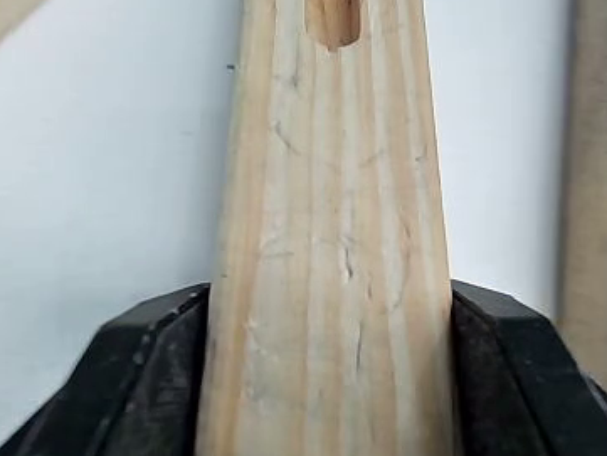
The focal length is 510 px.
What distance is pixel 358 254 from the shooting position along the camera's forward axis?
0.290 feet

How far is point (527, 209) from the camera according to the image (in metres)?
0.126

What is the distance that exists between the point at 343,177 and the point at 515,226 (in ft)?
0.171

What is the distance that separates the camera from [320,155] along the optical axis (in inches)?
3.93

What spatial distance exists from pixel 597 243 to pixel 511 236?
0.019 meters

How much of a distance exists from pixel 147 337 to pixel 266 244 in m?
0.028

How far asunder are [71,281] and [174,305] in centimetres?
3.8

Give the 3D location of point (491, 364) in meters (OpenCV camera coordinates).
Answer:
(0.026, 0.019, 0.068)

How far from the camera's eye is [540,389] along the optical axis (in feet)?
0.193

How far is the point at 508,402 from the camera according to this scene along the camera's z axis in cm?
6.2

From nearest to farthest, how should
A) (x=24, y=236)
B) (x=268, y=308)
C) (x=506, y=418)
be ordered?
(x=506, y=418) < (x=268, y=308) < (x=24, y=236)

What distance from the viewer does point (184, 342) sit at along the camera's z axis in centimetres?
7.7

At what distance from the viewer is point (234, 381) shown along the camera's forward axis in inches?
3.02

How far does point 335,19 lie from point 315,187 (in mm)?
51

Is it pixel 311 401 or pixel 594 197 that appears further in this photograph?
pixel 594 197

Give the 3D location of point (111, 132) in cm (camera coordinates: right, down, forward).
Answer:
(-4.5, -2.2, 12.4)

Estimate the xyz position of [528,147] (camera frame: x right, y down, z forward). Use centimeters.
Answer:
(5.9, -2.1, 13.5)

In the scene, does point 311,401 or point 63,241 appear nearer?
point 311,401

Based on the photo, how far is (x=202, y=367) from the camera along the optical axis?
8.2 cm

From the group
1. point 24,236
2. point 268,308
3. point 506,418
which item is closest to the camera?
point 506,418

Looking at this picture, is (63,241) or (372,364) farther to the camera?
(63,241)

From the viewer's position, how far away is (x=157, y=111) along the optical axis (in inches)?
5.06

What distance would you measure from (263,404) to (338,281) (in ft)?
0.078
